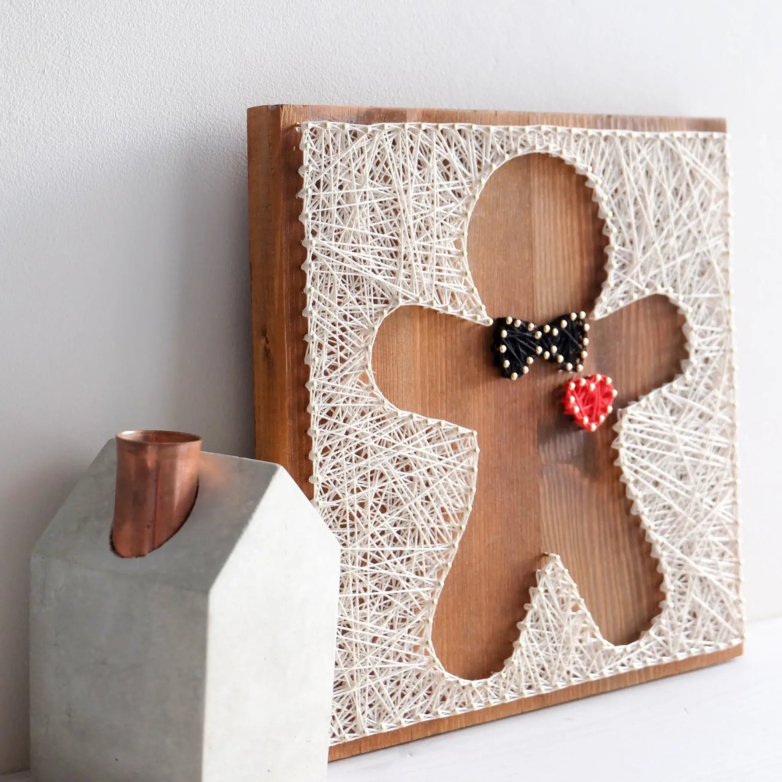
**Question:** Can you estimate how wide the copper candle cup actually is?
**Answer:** 0.027 m.

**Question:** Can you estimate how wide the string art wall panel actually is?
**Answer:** 0.242 m.

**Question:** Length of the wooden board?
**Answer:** 0.255 m.

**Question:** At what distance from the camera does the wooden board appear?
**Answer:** 0.526 m.

